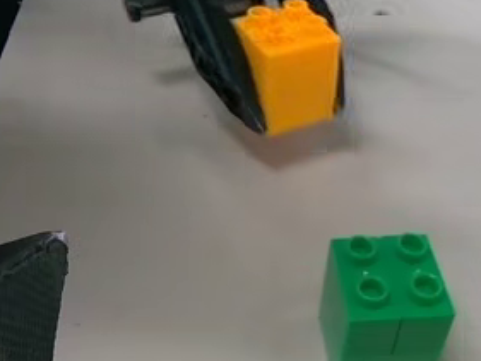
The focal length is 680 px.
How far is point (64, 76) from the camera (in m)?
0.316
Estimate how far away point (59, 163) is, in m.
0.270
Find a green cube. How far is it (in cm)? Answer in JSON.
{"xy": [387, 308], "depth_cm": 18.2}
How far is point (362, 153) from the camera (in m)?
0.272
